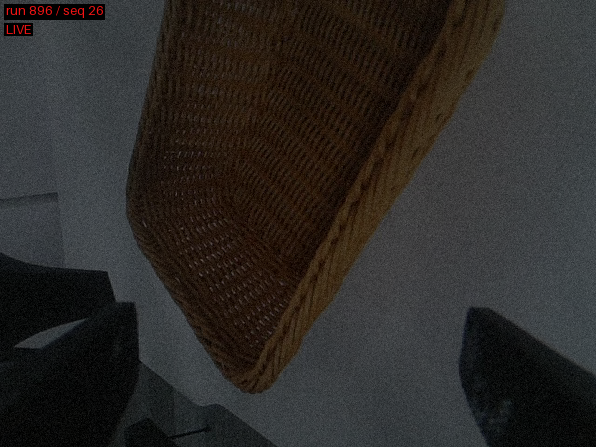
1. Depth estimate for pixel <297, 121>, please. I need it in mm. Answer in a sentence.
The range from the camera to pixel <297, 121> is 330 millimeters.
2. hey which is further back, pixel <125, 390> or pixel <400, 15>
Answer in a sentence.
Of pixel <125, 390> and pixel <400, 15>, the one with the larger depth is pixel <400, 15>.
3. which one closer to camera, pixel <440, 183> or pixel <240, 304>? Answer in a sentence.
Comparing how far pixel <440, 183> and pixel <240, 304> are from the camera, the nearer is pixel <440, 183>.
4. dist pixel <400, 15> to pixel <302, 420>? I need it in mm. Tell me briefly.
Straight-line distance, pixel <400, 15> to pixel <302, 420>: 309 millimeters.
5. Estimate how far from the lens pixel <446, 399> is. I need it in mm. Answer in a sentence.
The z-distance from the camera to pixel <446, 399> is 289 millimeters.
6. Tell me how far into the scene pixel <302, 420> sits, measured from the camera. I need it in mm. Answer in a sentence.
Seen from the camera, pixel <302, 420> lies at a depth of 393 millimeters.
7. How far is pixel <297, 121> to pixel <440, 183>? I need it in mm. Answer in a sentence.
A straight line from pixel <297, 121> to pixel <440, 183> would be 114 millimeters long.
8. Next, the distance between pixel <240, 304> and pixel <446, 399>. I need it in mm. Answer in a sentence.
The distance of pixel <240, 304> from pixel <446, 399> is about 145 millimeters.
